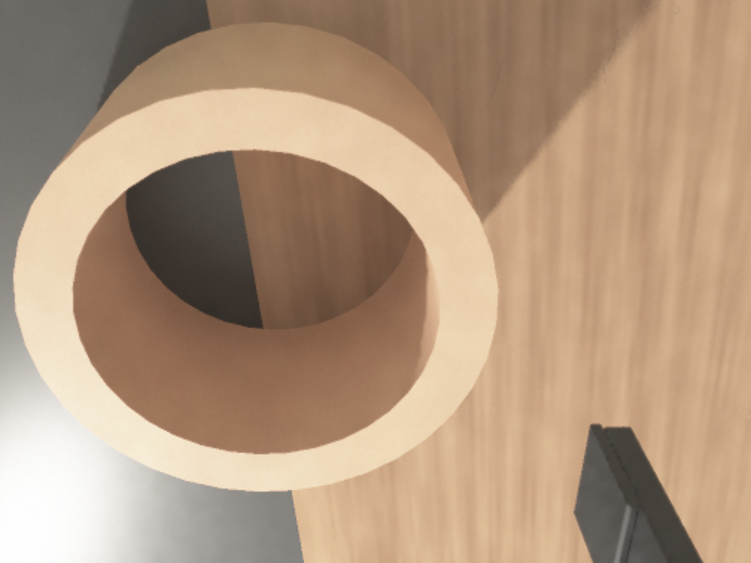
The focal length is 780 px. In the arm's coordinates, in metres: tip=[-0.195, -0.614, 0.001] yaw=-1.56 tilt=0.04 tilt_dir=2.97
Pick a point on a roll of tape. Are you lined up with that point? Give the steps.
Roll of tape: at (215, 370)
Going straight down, the gripper lands at: (283, 207)
Gap right in the image ≈ -0.017 m
Gap up in the image ≈ -0.037 m
Image right, in the arm's axes = (cos(yaw), sin(yaw)) = (cos(-1.56), sin(-1.56)) = (0.011, -1.000)
Image up, in the arm's axes = (-sin(yaw), cos(yaw)) = (1.000, 0.011)
Move = gap right × image right + gap up × image up = -0.017 × (0.011, -1.000) + (-0.037) × (1.000, 0.011) = (-0.037, 0.017) m
New position = tip + move = (-0.195, -0.614) + (-0.037, 0.017) = (-0.232, -0.597) m
Length of the move = √((-0.037)² + 0.017²) = 0.041 m
Lined up (within 0.02 m)? 0.041 ≥ 0.02, so no
